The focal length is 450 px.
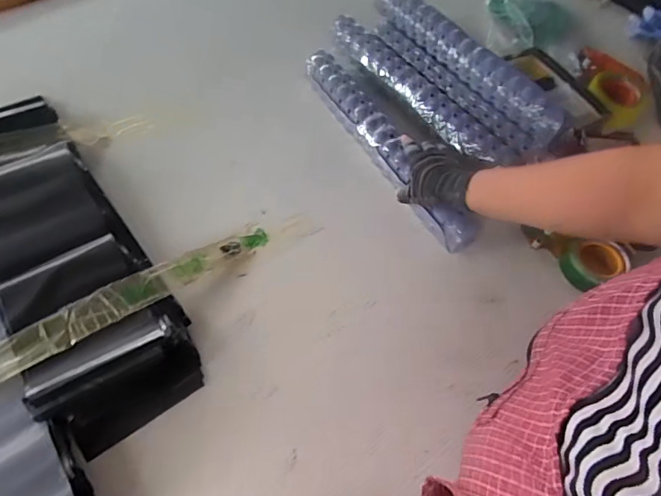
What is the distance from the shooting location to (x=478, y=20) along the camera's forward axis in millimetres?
1196

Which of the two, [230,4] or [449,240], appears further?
[230,4]

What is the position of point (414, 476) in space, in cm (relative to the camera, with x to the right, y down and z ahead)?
(10.0, 27.1, 52.9)

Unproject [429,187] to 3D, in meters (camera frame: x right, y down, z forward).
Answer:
(0.141, -0.087, 0.633)

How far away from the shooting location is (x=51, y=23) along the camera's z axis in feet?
3.42

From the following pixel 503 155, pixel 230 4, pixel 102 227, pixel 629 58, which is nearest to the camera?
pixel 102 227

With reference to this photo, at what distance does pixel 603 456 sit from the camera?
0.763ft

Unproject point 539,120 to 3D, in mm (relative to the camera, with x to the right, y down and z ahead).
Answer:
(343, -209, 731)

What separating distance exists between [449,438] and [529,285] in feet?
0.89

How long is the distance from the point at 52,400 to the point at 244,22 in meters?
1.18

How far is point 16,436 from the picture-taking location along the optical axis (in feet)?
1.60

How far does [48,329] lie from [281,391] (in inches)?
11.81

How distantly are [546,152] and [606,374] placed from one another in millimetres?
523

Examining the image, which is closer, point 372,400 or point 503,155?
point 372,400

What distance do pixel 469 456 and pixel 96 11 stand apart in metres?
1.24

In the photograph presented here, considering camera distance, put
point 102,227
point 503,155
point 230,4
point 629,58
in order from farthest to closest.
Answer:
point 230,4, point 629,58, point 503,155, point 102,227

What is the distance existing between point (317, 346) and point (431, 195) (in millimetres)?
266

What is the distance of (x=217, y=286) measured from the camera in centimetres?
62.8

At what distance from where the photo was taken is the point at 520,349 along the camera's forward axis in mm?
625

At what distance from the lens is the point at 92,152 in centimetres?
74.5

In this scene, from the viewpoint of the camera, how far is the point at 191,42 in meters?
1.32

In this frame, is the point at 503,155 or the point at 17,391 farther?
the point at 503,155

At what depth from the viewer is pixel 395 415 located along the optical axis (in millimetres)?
564
